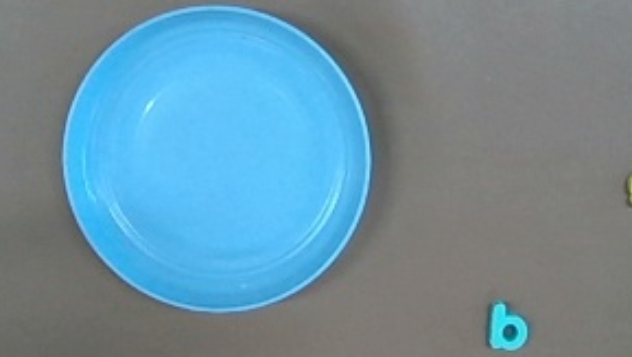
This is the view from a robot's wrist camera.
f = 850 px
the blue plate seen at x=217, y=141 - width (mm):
196
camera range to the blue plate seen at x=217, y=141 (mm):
559
